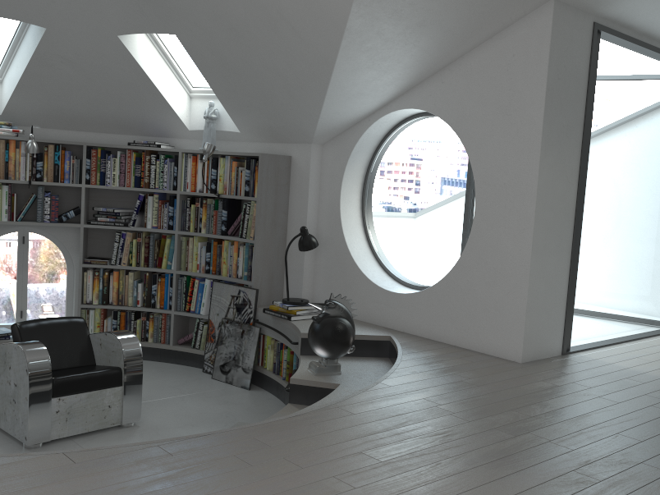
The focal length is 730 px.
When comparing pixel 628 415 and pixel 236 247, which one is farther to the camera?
pixel 236 247

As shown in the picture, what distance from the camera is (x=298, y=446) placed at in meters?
3.15

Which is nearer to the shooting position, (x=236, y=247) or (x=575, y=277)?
(x=575, y=277)

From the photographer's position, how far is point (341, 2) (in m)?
4.38

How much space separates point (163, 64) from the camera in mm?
6655

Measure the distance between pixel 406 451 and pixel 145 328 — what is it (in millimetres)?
4545

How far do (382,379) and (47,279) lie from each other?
30.1 m

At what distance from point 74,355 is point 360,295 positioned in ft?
7.52

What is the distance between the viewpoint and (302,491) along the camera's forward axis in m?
2.70

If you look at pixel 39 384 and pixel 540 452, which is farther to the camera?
pixel 39 384

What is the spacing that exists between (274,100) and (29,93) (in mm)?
2336

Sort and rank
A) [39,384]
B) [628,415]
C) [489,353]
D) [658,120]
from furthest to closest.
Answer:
[658,120] > [489,353] > [39,384] > [628,415]

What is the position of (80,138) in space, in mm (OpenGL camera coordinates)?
(-2447, 1070, -7247)

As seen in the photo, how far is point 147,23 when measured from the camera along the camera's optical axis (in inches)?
230

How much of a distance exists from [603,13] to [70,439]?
4.72 meters

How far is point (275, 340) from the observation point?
6.25 metres

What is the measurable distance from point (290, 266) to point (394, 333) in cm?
139

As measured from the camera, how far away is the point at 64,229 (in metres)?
7.30

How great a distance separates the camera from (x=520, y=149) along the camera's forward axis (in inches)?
195

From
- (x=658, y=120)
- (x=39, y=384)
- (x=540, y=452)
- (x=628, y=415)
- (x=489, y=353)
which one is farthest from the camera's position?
(x=658, y=120)

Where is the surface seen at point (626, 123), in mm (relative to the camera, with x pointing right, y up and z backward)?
(11140, 4654, -26916)

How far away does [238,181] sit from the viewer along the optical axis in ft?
21.8

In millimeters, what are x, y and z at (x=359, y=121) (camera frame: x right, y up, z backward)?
(254, 1065, -6130)
